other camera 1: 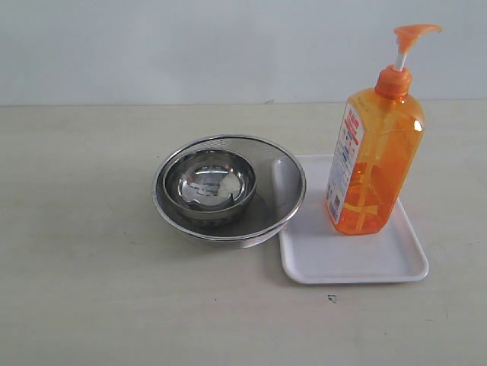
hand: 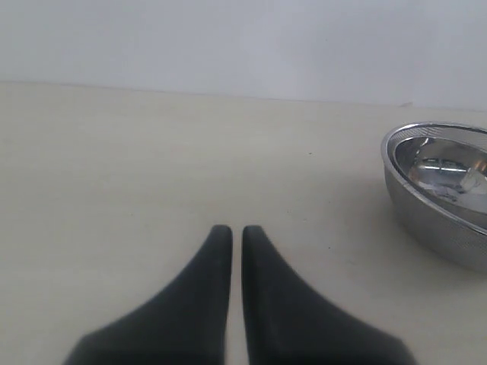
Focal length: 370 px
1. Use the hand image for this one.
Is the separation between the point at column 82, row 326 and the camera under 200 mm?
No
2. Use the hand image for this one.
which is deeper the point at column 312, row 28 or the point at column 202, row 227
It would be the point at column 312, row 28.
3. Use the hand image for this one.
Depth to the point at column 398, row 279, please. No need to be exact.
347 mm.
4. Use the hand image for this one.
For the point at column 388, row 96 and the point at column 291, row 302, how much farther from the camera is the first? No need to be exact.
Close to 601 mm.
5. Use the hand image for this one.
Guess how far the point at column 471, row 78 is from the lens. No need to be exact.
Close to 654 mm.
